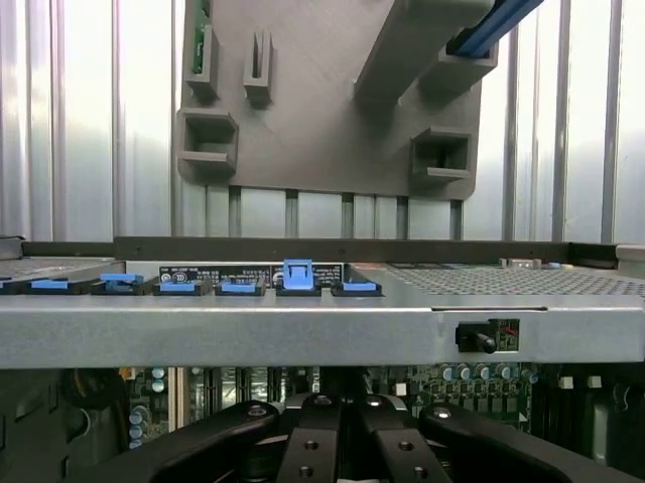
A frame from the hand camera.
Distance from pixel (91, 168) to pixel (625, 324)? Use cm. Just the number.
30.0
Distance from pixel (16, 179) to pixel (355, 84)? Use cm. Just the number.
23.8
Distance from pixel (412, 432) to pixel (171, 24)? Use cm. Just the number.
29.3
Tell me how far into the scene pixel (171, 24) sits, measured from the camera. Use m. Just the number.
0.270
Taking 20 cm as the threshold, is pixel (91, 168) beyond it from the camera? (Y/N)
Y
